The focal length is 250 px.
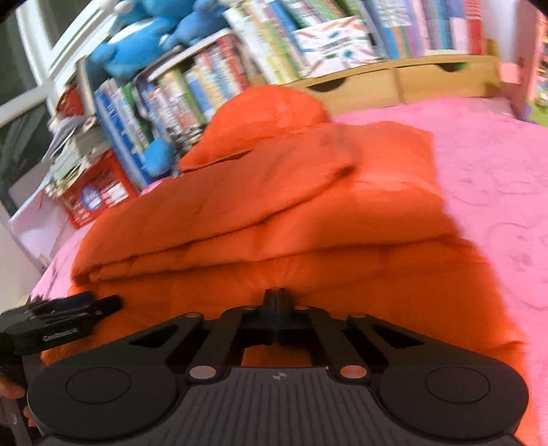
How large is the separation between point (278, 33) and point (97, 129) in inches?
18.47

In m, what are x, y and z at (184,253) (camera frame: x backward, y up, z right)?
(-0.178, -0.013, -0.068)

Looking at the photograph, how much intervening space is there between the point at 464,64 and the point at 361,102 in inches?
8.91

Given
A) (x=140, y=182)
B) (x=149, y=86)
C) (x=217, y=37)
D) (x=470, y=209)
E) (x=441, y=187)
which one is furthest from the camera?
(x=140, y=182)

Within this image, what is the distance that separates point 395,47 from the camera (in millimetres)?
330

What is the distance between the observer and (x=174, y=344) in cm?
6.7

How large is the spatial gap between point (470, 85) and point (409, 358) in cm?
50.2

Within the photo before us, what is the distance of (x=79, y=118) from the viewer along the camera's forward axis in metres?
0.43

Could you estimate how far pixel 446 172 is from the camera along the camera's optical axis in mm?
209

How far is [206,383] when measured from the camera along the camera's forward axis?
0.172ft

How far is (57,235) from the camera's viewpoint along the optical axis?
59.5 cm

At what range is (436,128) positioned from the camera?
28.3cm

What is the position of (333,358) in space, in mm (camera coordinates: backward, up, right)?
(-63, -33, 14)

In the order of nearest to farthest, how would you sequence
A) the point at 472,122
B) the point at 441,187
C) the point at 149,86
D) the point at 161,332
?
the point at 161,332 < the point at 441,187 < the point at 472,122 < the point at 149,86

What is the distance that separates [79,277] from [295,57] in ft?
1.67

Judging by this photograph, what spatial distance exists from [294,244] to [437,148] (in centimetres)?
22.2

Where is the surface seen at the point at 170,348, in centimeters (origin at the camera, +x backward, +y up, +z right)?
(-6.4, -3.2, -3.1)

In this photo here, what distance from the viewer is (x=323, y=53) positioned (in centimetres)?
34.7

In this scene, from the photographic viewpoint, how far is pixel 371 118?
0.36 meters

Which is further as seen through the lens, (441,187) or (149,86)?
(149,86)

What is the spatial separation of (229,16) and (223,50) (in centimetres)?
10.1

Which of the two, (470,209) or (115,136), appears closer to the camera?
(470,209)

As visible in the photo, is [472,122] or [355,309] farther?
[472,122]
